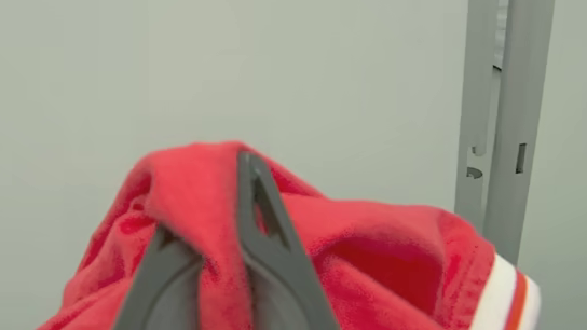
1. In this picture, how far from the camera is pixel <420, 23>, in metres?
0.523 metres.
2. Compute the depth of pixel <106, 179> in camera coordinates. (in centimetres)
54.1 centimetres.
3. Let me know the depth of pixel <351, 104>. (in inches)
21.5 inches.
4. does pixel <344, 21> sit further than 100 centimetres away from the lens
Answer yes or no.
No.
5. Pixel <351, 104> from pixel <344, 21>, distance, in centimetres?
8.4 centimetres.
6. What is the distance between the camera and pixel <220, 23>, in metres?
0.494 metres.
